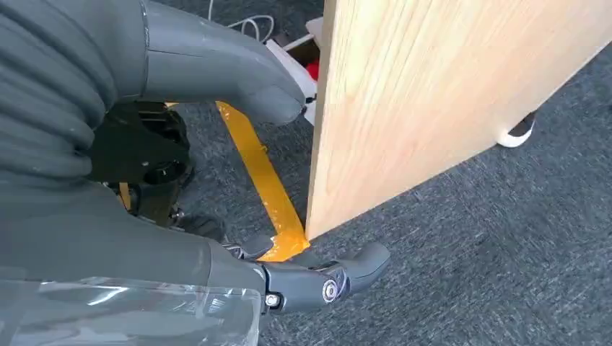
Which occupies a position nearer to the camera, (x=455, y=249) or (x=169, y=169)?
(x=169, y=169)

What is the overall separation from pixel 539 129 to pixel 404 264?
1.925 ft

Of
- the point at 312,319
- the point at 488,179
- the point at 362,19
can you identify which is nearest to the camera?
the point at 362,19

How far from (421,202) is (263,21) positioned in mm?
764

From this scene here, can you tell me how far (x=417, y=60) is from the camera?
0.953 feet

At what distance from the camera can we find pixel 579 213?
78.4 centimetres

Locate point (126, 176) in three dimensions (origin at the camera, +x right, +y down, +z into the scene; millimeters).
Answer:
(-197, 2, 340)

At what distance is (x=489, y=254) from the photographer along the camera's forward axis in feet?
2.389

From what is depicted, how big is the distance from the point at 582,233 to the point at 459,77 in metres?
0.688

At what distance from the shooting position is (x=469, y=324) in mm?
663

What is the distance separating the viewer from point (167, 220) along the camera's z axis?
49.9cm

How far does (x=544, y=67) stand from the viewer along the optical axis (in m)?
0.488

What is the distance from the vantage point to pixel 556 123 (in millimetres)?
899

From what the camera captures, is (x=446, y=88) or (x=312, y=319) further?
(x=312, y=319)

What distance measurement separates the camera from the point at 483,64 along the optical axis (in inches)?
14.58

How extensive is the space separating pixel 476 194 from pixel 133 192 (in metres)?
0.764

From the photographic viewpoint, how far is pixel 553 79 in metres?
0.577

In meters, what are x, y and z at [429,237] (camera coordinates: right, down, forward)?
(0.293, 0.148, 0.739)

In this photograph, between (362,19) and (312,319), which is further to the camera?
(312,319)

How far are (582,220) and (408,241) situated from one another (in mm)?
458

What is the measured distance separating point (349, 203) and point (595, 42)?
48.7 centimetres

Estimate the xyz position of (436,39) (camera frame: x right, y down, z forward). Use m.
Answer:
(0.116, -0.121, 0.276)

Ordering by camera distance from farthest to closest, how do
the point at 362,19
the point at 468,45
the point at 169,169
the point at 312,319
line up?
the point at 312,319 > the point at 169,169 > the point at 468,45 > the point at 362,19
